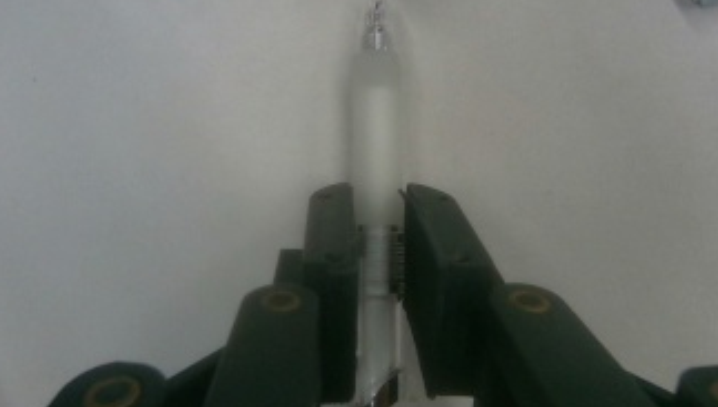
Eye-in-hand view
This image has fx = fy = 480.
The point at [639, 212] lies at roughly 4.6 in from the camera.
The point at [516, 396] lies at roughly 2.3 in from the camera.
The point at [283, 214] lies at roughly 4.5 in from the camera.
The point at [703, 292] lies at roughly 4.6 in from the camera.
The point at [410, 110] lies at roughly 4.6 in from the camera.
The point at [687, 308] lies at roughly 4.6 in from the camera.
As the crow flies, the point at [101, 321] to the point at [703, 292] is 5.5 in.
